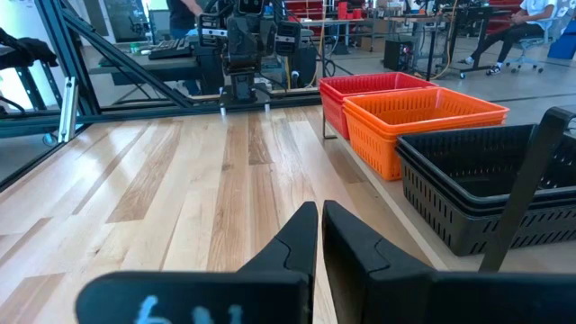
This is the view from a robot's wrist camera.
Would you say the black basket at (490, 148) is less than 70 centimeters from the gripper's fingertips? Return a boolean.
true

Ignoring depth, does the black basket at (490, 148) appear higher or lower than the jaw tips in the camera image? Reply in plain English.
In the camera image, the black basket at (490, 148) appears higher than the jaw tips.

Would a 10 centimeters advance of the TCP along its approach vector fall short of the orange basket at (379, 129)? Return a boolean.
true

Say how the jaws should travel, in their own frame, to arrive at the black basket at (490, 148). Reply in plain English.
In the gripper's frame, the offset from the fingertips to the black basket at (490, 148) is 20.7 centimeters right, 3.9 centimeters down and 20.4 centimeters forward.

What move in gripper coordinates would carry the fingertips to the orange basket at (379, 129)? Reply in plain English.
Measured from the fingertips in the gripper frame, the orange basket at (379, 129) lies 8.6 centimeters right, 2.1 centimeters down and 21.7 centimeters forward.

